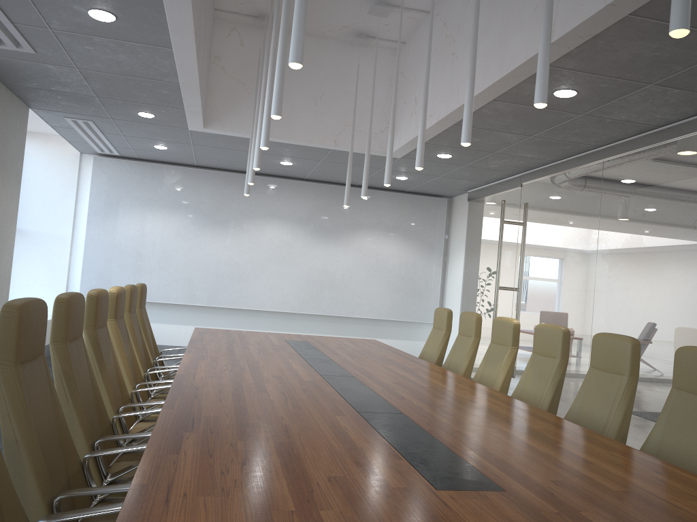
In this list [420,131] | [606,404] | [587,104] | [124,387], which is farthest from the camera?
[587,104]

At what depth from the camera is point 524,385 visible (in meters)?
4.99

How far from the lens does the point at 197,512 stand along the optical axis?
172 cm

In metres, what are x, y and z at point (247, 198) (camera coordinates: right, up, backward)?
(-1.86, 1.15, -11.12)

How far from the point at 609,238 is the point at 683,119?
1.58 meters

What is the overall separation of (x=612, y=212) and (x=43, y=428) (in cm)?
639

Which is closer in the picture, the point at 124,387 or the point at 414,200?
the point at 124,387

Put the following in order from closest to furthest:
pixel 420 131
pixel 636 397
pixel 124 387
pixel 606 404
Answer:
pixel 606 404
pixel 124 387
pixel 420 131
pixel 636 397

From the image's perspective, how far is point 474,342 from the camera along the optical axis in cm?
624

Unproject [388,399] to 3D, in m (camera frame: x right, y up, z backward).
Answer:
(0.25, -0.86, -3.74)

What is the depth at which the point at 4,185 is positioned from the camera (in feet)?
23.5

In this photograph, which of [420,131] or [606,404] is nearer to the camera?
[606,404]

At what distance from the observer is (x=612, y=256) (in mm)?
6959

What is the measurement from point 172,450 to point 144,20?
368cm

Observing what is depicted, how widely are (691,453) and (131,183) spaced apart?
9687 mm

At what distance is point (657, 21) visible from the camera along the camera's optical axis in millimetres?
3997

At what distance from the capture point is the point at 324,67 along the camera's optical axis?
8.42m

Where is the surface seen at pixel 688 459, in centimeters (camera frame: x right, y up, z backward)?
(181, -106, -322)

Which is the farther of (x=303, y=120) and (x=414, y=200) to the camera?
(x=414, y=200)

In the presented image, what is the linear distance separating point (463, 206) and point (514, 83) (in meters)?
6.19

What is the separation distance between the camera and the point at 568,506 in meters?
2.06

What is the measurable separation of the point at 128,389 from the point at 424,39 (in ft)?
17.8

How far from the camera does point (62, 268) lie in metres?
10.6
